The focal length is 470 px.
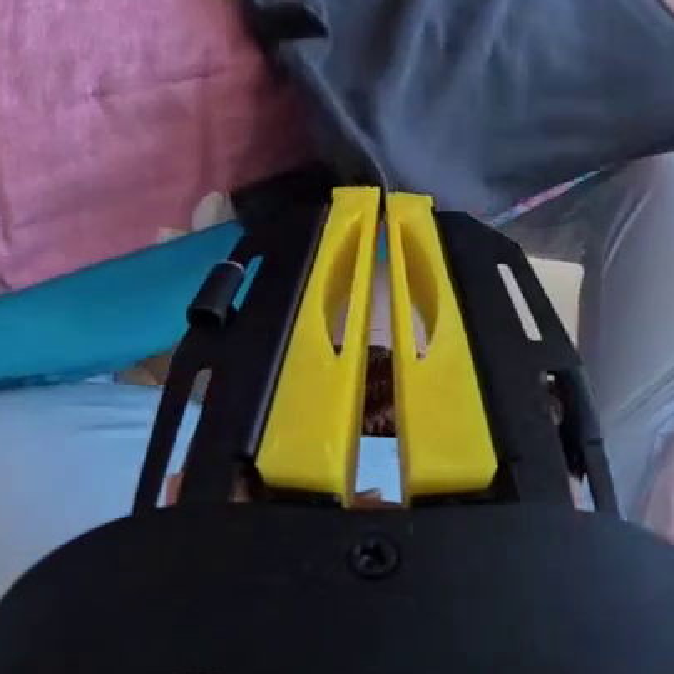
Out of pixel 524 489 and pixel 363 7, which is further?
pixel 363 7

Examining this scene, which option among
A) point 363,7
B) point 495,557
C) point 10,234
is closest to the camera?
point 495,557

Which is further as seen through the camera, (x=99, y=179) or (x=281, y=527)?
(x=99, y=179)

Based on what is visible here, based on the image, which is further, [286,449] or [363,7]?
[363,7]

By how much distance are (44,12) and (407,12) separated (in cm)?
19.8

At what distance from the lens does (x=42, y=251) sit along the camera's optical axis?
0.190m

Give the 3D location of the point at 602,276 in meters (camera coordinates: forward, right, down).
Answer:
(0.476, 0.298, -0.053)

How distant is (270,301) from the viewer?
90 millimetres

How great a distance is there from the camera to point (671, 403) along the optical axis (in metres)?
0.360

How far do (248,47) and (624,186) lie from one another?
1.560ft

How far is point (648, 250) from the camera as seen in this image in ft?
1.425

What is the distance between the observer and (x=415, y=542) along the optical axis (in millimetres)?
57

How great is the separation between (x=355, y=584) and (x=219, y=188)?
0.669ft

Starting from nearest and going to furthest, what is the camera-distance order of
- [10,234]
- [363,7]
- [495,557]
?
[495,557], [10,234], [363,7]

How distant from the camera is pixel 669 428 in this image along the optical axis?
0.340 meters

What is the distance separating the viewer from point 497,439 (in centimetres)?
7.1

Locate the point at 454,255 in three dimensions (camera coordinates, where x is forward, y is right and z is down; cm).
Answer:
(9.7, 2.5, -1.7)

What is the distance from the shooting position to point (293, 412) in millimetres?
76

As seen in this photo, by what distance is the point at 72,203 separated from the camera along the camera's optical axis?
0.189m

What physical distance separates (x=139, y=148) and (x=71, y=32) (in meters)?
0.063

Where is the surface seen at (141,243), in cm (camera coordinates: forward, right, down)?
(21.4, -9.4, -4.0)

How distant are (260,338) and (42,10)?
196 mm

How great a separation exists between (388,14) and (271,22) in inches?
2.98
